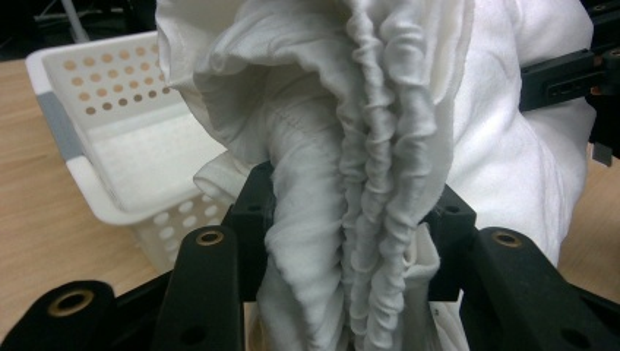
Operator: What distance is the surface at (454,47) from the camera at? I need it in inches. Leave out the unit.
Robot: 2.5
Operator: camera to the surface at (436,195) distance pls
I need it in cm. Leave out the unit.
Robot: 6.8
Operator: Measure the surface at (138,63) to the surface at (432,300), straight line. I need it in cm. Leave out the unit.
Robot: 33.4
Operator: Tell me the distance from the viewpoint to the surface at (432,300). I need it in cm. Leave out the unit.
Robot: 7.9
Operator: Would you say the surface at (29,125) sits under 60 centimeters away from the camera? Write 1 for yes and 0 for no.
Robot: 1
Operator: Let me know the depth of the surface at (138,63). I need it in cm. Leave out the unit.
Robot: 30.8
